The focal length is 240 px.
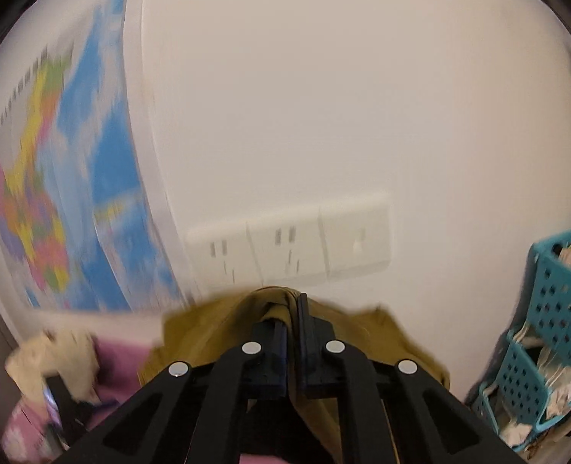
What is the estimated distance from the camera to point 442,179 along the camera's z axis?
238 millimetres

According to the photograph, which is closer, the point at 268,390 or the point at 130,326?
the point at 268,390

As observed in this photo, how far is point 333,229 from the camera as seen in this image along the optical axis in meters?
0.268

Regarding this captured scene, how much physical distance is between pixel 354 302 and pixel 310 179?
0.172m

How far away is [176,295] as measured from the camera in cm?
32.1

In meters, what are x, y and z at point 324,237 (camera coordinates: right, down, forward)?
(0.045, 0.007, 0.272)

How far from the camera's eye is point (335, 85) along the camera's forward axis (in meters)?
0.223

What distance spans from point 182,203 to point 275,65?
0.661ft

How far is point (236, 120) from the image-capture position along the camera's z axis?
24.1 cm

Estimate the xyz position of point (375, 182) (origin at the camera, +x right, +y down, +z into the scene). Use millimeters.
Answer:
(101, -56, 250)

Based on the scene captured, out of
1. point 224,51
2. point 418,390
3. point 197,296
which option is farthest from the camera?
point 197,296

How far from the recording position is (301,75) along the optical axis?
0.222 m

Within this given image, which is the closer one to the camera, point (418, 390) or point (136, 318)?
point (418, 390)

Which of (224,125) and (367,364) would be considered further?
(224,125)

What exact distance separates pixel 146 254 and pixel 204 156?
0.169 metres

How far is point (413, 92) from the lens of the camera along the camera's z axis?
213mm

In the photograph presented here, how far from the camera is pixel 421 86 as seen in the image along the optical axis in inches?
8.26

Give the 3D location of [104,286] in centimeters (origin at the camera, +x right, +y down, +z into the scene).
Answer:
(-34.3, 9.8, 33.9)

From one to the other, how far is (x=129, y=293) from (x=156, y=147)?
253 mm

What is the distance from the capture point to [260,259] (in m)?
0.287

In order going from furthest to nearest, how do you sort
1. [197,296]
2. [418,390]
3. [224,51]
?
1. [197,296]
2. [224,51]
3. [418,390]

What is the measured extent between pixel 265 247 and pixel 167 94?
0.234 meters

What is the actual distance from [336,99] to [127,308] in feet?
1.536
